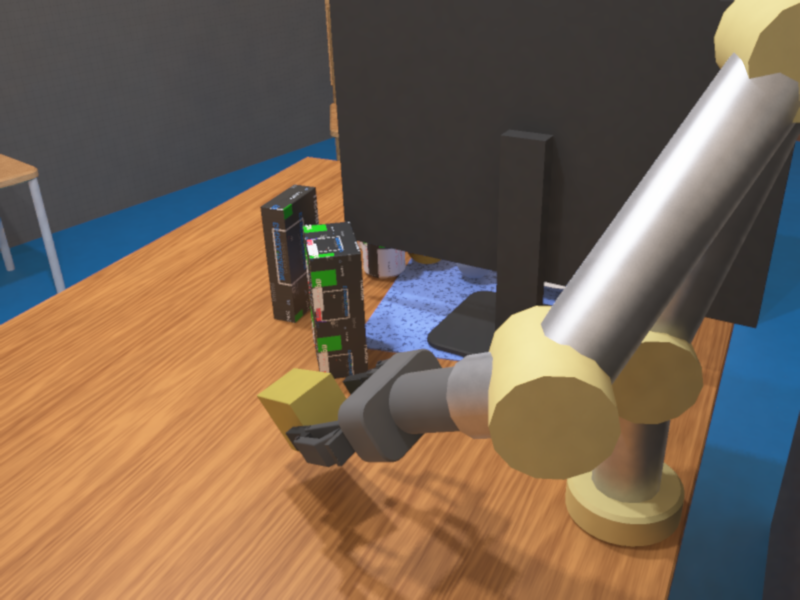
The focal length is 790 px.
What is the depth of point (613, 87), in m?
0.854
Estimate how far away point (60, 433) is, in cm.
90.6
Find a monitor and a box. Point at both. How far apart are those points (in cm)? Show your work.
Monitor: pixel (521, 137), depth ≈ 90.7 cm
Box: pixel (288, 249), depth ≈ 106.3 cm
Difference across the image ≈ 31.2 cm
Depth difference = 106.3 − 90.7 = 15.6 cm
Distance = √(difference across the image² + depth difference²) = √(31.2² + 15.6²) = 34.9 cm
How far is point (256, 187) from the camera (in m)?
1.618
